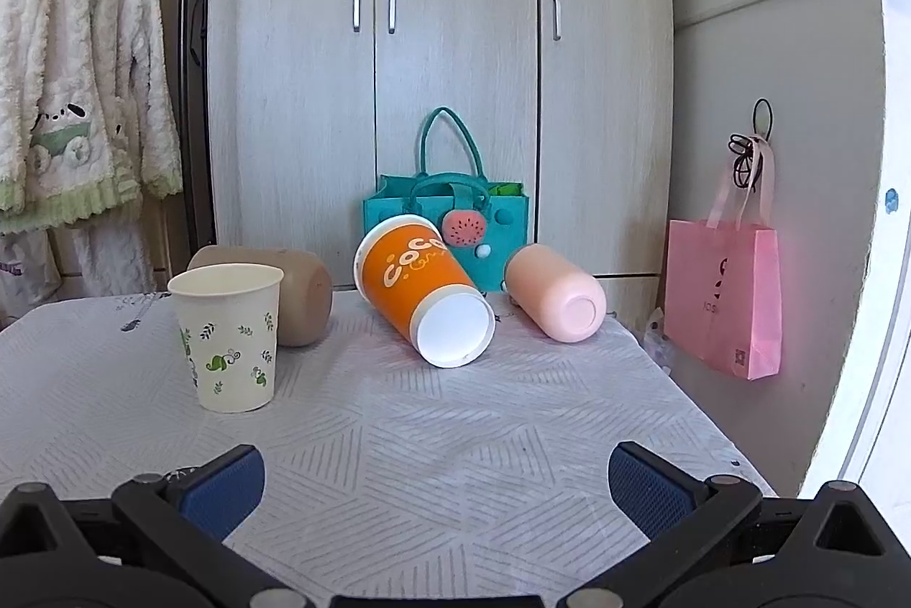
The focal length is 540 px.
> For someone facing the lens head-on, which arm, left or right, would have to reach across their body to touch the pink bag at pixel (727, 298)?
right
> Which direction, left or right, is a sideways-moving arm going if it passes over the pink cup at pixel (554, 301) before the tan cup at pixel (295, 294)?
left
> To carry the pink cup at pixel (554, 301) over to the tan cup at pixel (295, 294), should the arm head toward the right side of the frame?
no
